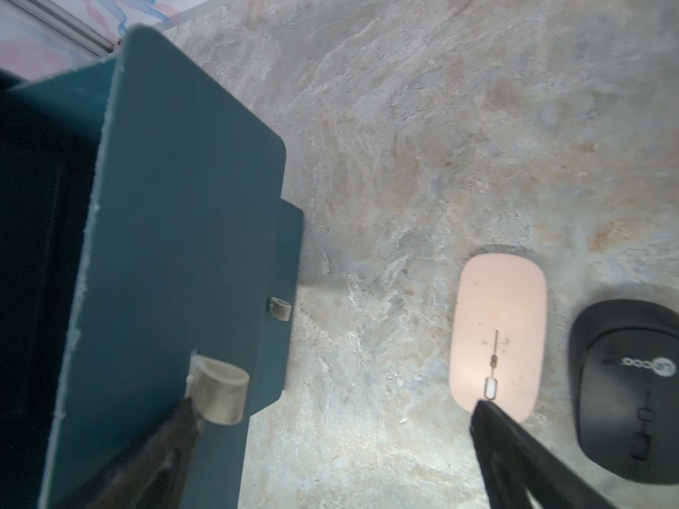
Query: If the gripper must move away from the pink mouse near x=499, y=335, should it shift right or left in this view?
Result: Left.
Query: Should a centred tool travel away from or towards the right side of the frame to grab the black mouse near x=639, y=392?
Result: Towards.
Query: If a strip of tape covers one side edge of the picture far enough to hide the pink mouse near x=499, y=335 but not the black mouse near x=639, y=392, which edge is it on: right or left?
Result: Left.
